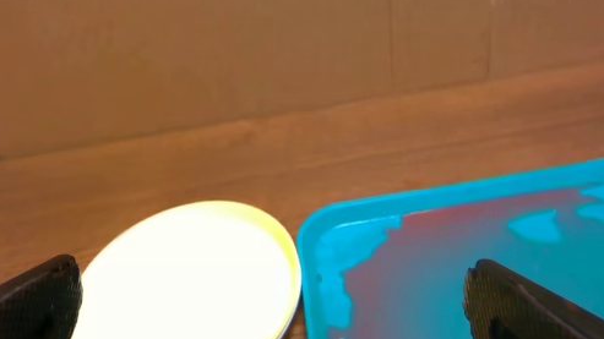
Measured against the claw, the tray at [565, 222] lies right.
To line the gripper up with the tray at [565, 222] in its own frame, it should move 24.0 centimetres right and 13.4 centimetres down.
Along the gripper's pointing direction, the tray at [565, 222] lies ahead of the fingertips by 19.1 centimetres.
